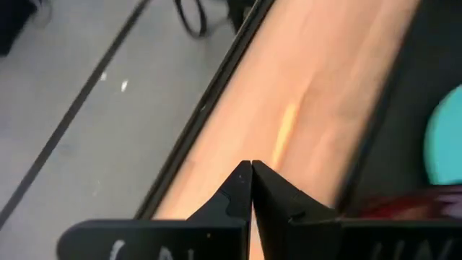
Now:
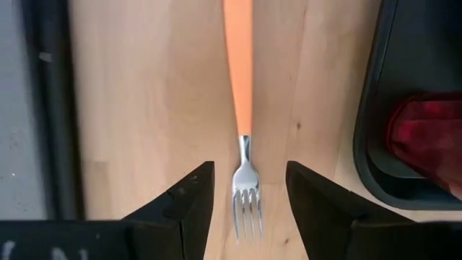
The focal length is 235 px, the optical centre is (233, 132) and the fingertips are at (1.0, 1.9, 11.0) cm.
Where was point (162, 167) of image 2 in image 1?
[223, 166]
